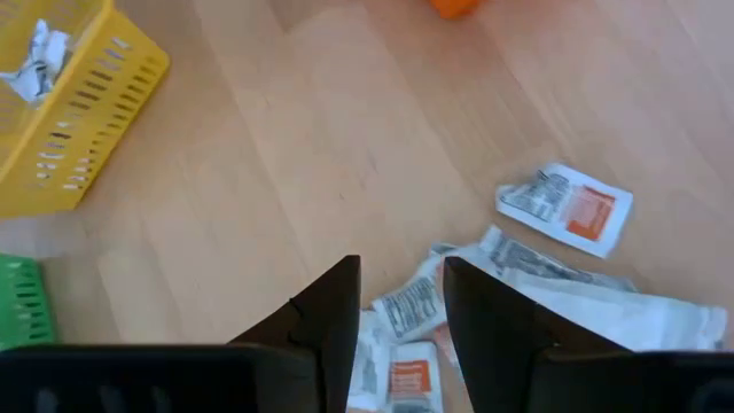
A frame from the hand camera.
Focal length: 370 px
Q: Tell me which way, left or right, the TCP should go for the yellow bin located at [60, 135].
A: Left
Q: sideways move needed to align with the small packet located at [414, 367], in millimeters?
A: Right 11 millimeters
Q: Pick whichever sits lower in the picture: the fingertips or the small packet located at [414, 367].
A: The small packet located at [414, 367]
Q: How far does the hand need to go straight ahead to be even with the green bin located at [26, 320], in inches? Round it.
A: Around 4 inches
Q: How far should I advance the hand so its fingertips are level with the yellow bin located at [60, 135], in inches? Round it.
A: Around 4 inches
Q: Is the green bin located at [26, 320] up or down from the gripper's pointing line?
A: Down
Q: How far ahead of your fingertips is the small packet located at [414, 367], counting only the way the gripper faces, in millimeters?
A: Around 46 millimeters
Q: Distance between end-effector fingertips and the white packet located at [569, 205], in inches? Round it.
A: Around 4 inches
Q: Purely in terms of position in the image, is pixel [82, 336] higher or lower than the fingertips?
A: Lower
